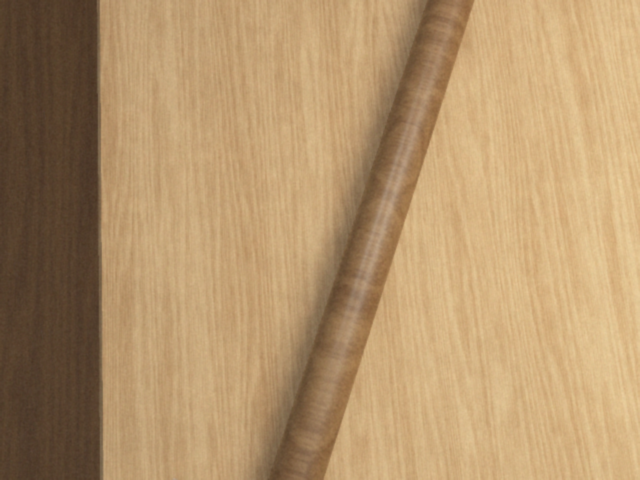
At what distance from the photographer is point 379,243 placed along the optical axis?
0.565 metres

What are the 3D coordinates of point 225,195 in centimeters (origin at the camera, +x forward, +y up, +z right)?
(60.1, 2.4, -5.0)

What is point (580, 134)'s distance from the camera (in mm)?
613

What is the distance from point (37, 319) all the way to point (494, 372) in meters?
0.796

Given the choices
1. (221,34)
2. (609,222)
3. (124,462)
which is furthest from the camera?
(221,34)

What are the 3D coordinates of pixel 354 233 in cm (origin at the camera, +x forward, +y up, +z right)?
(57.1, 0.3, 1.7)

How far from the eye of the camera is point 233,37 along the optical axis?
0.635 m

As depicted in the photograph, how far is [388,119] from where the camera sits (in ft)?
1.963

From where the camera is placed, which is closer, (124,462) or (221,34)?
(124,462)

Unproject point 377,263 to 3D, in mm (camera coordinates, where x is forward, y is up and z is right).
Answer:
(562, -12, 28)

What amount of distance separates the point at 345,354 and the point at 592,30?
240 mm

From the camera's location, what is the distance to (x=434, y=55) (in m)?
0.602

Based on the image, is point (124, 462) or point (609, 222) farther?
point (609, 222)

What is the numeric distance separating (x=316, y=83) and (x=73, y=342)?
2.312 ft

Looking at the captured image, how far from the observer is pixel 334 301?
0.557 metres

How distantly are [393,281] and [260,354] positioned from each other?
0.256 feet

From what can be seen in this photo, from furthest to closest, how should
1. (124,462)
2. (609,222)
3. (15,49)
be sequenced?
(15,49)
(609,222)
(124,462)

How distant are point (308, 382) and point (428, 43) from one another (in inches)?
7.65

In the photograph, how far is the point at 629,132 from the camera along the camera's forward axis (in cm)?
61.3

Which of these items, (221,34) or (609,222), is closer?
(609,222)

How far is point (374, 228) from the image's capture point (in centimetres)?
56.7

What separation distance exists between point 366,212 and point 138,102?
14.6cm

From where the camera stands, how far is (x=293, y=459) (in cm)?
52.7
